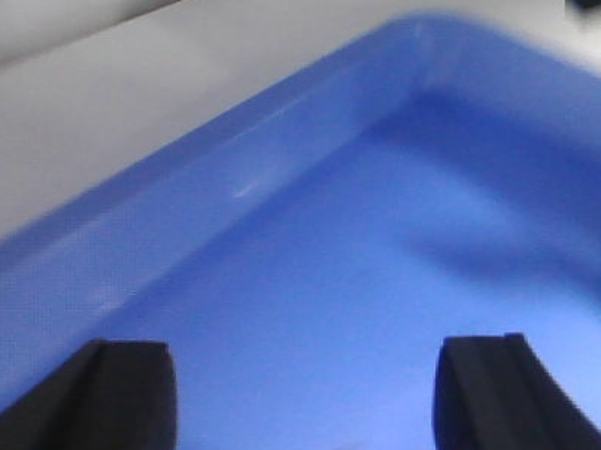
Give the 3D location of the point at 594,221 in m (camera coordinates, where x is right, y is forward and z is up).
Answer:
(0.114, 0.287, 0.002)

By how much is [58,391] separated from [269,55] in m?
0.30

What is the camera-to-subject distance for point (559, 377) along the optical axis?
0.759ft

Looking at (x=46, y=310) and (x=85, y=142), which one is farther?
(x=85, y=142)

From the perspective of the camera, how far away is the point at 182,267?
0.26 metres

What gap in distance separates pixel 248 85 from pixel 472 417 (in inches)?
11.07

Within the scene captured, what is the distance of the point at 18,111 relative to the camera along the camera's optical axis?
0.33m

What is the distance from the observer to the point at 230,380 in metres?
0.23

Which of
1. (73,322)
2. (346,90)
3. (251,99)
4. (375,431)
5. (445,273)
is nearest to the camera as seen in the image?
(375,431)

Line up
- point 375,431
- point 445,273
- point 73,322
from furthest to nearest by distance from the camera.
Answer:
point 445,273 → point 73,322 → point 375,431

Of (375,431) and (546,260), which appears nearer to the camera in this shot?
(375,431)

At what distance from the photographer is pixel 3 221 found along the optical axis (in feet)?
0.91

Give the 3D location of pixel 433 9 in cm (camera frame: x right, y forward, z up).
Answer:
(7.8, 43.0, 12.6)

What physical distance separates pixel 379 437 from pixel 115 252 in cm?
10.2

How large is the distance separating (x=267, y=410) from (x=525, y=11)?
31.7 cm

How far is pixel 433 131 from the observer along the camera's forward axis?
327mm

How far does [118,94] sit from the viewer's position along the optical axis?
0.35 metres

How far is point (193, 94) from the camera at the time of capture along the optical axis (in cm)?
34.8

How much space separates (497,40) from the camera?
0.33 meters

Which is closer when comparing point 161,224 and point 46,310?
point 46,310

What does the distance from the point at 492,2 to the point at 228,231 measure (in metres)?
0.26

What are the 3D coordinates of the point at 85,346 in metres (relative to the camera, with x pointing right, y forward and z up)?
(-0.032, 0.111, -0.018)

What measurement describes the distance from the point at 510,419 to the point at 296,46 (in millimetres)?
319
